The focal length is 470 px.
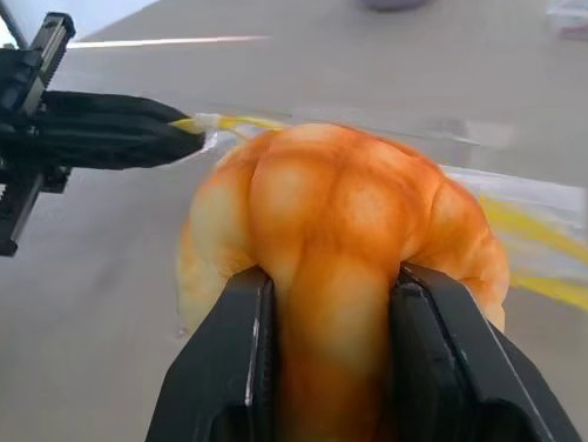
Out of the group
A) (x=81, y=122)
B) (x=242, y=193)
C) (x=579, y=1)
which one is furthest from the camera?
(x=579, y=1)

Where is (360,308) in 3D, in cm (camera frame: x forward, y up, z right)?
(7.3, -1.4, 1.1)

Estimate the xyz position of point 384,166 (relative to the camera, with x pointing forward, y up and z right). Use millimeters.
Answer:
(91, 11, 18)

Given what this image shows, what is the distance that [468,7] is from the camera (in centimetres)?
51.3

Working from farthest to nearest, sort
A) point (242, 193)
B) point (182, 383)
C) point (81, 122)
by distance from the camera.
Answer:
1. point (81, 122)
2. point (242, 193)
3. point (182, 383)

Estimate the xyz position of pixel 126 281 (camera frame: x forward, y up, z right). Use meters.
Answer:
(0.269, -0.036, -0.099)

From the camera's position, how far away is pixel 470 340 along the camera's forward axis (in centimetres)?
6.4

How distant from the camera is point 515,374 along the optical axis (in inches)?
2.40

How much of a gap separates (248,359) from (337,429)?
2.2cm

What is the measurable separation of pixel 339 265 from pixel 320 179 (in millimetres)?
18

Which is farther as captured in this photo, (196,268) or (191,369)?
(196,268)

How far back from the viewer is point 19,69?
0.215 m

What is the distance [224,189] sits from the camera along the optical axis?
9.4 centimetres

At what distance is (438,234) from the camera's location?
93 mm

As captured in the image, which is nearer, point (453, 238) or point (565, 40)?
point (453, 238)

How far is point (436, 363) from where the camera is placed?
6.1 cm

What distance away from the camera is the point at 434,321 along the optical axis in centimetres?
6.8

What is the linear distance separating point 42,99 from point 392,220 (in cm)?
20.8

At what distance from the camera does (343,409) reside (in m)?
0.072

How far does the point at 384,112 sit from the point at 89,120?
23.5 cm

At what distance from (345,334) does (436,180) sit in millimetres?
44

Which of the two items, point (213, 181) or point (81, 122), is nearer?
point (213, 181)

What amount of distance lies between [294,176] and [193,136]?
0.148 m
